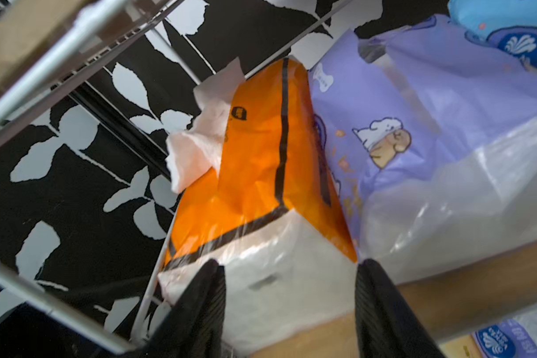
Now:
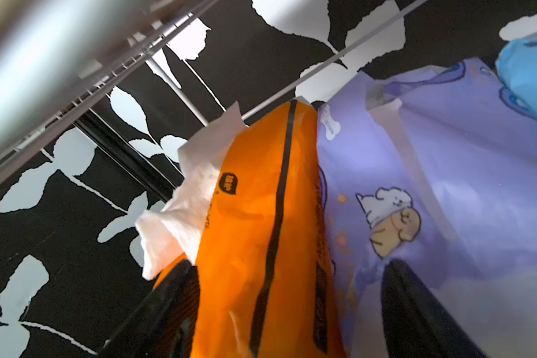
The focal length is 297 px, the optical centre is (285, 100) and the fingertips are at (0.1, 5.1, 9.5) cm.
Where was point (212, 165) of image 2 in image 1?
[224, 101]
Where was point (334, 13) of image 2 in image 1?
out of view
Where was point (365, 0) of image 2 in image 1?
out of view
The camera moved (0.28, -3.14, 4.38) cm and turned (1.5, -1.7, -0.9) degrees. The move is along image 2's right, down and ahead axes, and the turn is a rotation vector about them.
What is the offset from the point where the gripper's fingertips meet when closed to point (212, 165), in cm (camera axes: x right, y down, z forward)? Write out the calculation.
In image 1: (224, 101)
Lens distortion: small
Corrected for the turn = (224, 101) rotated by (-1.5, 1.7, 0.9) degrees = (233, 108)
Parallax in y = 108 - 165 = -57 px
Pixels from centre = 108 - 100 = 8 px
Depth = (focal length × move down - pixels from centre × move ahead) / parallax = (297 × (-3.14) - 8 × 4.38) / (-57) = (-932.58 - 35.04) / (-57) = -967.62 / (-57) = 17.0 cm
Right of the camera ≈ -4.2 cm
Down from the camera ≈ 3.5 cm
Offset = (right, down, depth) - fingertips = (-4.2, 3.5, 17.0) - (0.1, 5.1, 9.5) = (-4.3, -1.6, 7.5) cm
Between the fingers? no
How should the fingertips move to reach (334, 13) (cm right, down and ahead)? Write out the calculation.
In image 1: out of view, so can't triangulate
Depth by eye ≈ 31.4 cm
Right of the camera ≈ 5.2 cm
Down from the camera ≈ -8.6 cm
Offset = (right, down, depth) - fingertips = (5.2, -8.6, 31.4) - (0.1, 5.1, 9.5) = (5.1, -13.7, 21.9) cm
Between the fingers? no
